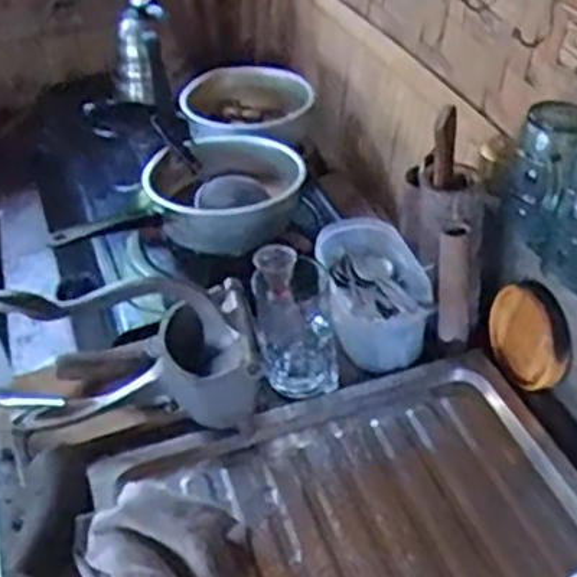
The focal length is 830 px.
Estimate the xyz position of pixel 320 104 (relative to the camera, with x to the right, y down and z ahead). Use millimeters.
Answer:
(54, -309, 1382)

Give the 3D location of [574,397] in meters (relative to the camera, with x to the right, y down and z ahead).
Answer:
(0.260, 0.099, 0.753)

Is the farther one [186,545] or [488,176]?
[488,176]

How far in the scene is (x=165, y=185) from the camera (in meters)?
1.08

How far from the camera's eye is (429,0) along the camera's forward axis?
1044 mm

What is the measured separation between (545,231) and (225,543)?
0.39m

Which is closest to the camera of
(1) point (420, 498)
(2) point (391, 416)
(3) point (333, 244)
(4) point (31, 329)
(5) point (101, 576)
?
(5) point (101, 576)

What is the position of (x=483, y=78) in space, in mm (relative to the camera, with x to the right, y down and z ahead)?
(224, -240, 939)

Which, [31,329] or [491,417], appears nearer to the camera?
[491,417]

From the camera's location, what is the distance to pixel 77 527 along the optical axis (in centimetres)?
69.7

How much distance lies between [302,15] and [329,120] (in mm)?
224

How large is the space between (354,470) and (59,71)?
4.092ft

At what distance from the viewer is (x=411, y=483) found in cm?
74.9

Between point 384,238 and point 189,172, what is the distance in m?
0.31

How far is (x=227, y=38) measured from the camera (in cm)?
172.1

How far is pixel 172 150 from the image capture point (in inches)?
42.42

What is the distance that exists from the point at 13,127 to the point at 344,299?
3.103 ft

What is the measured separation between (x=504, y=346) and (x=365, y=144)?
526 millimetres

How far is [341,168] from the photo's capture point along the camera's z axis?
4.335 feet

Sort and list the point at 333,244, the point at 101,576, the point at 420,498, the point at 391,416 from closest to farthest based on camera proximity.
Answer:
1. the point at 101,576
2. the point at 420,498
3. the point at 391,416
4. the point at 333,244

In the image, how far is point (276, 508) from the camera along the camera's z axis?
28.64 inches

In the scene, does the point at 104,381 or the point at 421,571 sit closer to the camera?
the point at 421,571

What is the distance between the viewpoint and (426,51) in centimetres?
105.5
